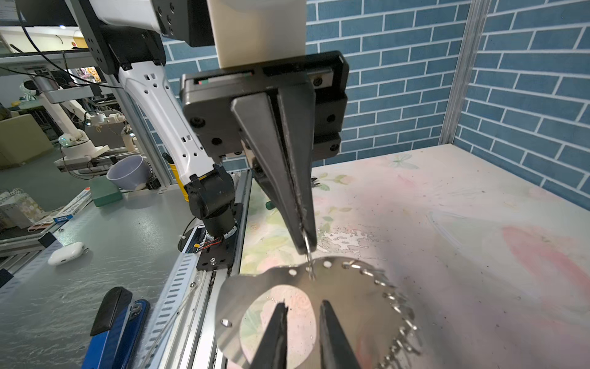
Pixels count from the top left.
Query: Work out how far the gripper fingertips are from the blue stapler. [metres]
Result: 0.353
